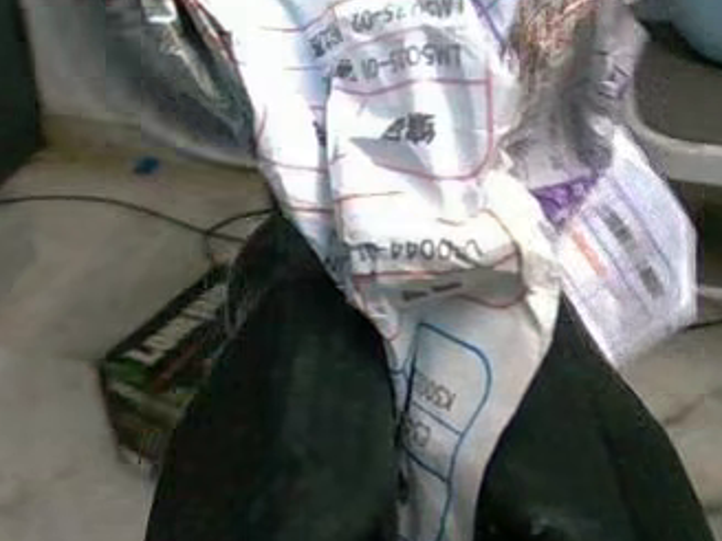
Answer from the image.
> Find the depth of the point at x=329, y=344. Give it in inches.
2.4 inches
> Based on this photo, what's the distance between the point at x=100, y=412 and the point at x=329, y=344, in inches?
40.2 inches
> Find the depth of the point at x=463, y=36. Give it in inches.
2.6 inches
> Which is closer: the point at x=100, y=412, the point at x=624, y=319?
the point at x=624, y=319
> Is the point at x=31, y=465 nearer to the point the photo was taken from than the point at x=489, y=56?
no
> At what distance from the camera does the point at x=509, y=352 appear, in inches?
2.5 inches
